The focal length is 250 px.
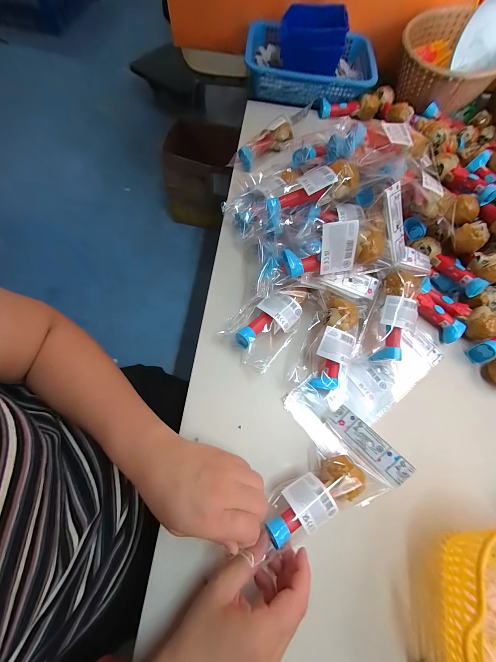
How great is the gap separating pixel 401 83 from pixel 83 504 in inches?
37.83

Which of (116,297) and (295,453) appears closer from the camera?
(295,453)

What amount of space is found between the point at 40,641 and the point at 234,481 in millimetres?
243

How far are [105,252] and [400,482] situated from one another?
5.102 feet

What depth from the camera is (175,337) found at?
1.293 meters

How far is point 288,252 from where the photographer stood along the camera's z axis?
1.012 ft

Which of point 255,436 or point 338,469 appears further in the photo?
point 255,436

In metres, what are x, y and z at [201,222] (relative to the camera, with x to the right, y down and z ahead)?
(-0.260, -0.610, 1.392)

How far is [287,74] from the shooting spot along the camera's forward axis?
52.1 cm

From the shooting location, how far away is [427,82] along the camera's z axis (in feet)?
1.713

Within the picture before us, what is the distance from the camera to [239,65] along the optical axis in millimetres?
1022

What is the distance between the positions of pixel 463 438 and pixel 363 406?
0.520 feet

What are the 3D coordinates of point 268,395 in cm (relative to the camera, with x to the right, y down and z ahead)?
(2.8, 8.8, 34.0)

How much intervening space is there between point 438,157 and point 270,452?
556mm

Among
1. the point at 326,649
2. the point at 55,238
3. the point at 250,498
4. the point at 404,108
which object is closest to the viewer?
the point at 250,498

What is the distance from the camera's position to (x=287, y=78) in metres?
0.532

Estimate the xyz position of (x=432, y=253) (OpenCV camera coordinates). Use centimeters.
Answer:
(29.1, -12.3, 39.3)

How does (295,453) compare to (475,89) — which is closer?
(295,453)

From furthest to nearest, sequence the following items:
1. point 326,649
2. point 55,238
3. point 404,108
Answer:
point 55,238 > point 404,108 > point 326,649

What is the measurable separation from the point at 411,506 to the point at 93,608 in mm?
415

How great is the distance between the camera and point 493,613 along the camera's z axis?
0.842 ft

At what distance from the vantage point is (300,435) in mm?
324

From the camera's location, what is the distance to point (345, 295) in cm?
34.9
